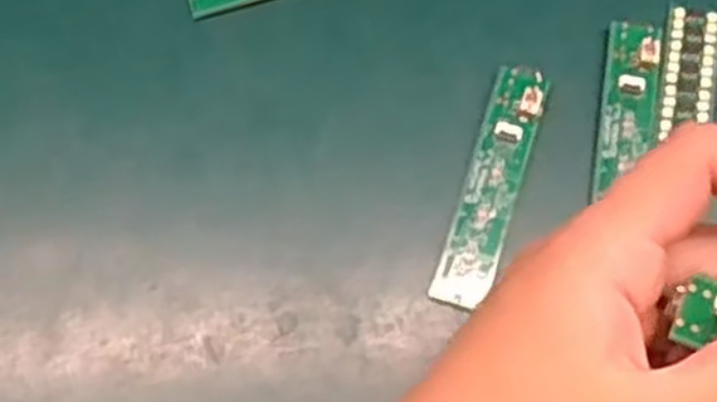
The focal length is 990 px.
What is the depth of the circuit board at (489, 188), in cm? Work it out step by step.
Edge pixels: (529, 67), (455, 306)
True size ≈ 8.0 cm
Apparent size = sqrt((529 - 455)^2 + (306 - 67)^2) = 250 px
Depth = focal length * true size / apparent size = 990 * 8.0 / 250 = 31.7 cm
